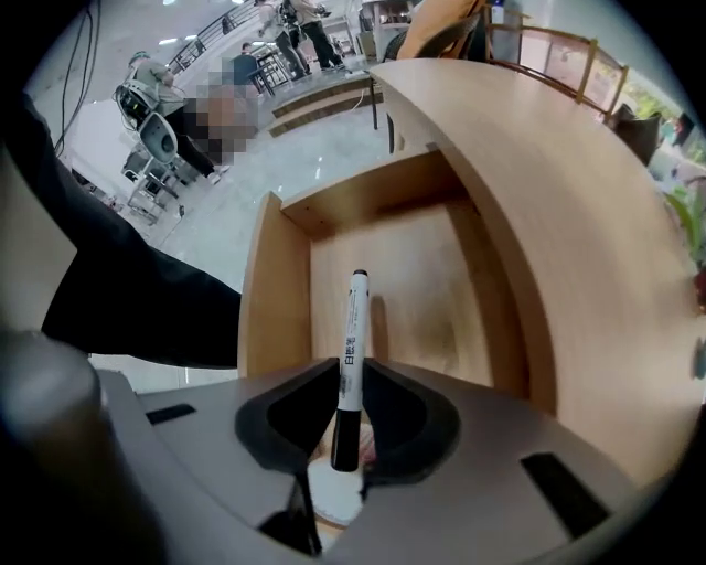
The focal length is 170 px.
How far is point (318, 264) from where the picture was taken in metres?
0.215

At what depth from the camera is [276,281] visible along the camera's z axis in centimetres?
16.9

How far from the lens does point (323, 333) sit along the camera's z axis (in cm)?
18.5

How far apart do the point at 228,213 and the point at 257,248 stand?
116.2cm

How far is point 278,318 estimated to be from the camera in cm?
16.0

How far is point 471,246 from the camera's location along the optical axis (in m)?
0.157

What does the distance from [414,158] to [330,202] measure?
10.6 centimetres

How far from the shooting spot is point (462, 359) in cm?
13.2

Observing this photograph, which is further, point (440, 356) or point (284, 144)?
point (284, 144)

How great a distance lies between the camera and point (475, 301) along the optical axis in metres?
0.142

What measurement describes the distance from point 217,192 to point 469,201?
1.820 meters

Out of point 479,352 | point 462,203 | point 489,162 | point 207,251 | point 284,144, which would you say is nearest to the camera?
point 489,162

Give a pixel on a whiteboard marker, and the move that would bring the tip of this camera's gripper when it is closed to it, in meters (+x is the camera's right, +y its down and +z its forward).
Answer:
[353, 321], offset (0.007, -0.021, 0.014)

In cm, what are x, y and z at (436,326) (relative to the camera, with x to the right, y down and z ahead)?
(8.0, 4.7, 14.9)

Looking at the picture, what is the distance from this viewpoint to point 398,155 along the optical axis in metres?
0.146

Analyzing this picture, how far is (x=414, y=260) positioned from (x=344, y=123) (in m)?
1.442

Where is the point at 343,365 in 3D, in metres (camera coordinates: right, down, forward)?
(-0.007, 0.061, 0.107)

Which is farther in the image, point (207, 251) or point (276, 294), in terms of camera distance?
point (207, 251)
